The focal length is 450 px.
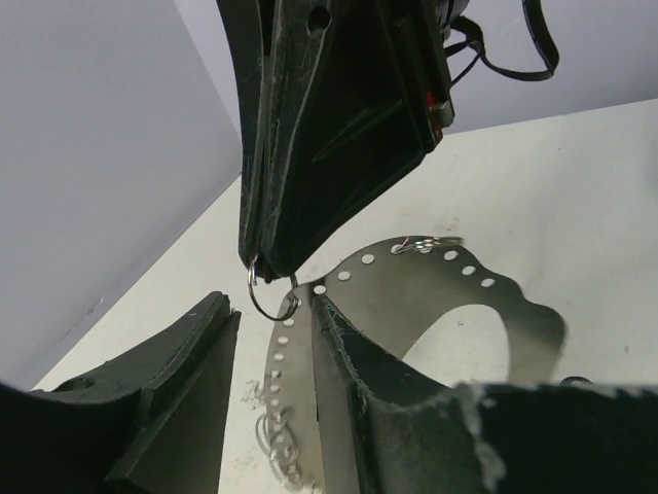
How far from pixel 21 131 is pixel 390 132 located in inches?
25.08

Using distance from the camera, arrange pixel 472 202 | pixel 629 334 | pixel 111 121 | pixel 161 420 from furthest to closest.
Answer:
pixel 111 121 → pixel 472 202 → pixel 629 334 → pixel 161 420

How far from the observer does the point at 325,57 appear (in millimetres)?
142

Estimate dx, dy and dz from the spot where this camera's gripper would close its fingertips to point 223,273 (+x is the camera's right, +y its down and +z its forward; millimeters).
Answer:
(-133, 19, 483)

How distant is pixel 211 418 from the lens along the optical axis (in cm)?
11.0

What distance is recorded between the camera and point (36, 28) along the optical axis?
0.606m

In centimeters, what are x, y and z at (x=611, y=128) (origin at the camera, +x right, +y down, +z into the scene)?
(34.9, -14.8, 58.8)

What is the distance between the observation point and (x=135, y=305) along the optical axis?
0.647 m

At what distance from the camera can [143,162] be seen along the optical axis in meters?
0.773

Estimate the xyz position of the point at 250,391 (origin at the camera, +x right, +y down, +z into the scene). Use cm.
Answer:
(-7.8, 14.2, 42.8)

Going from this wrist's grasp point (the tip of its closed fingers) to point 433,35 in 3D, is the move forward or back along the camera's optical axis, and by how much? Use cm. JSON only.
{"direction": "forward", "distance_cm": 2.1}

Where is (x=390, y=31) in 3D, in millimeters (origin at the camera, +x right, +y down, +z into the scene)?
(21, -75, 159)

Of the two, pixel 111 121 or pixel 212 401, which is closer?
pixel 212 401

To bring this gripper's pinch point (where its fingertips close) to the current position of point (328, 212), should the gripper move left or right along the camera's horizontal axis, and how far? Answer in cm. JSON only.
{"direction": "right", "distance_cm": 2.0}

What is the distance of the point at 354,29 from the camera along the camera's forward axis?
0.151 meters

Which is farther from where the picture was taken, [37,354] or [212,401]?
[37,354]

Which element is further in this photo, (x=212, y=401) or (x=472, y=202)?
(x=472, y=202)

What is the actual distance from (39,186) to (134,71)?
0.895ft

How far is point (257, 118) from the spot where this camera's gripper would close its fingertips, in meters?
0.063

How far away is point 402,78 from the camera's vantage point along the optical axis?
164 mm

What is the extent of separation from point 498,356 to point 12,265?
62.3cm

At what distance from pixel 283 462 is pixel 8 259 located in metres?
0.495

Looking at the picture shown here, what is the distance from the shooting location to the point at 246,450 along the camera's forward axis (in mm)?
374

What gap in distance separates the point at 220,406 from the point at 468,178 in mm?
547

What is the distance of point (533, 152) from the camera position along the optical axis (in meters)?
0.606

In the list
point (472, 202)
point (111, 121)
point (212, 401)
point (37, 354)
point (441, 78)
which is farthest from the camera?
point (111, 121)

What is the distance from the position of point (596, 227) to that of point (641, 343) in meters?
0.146
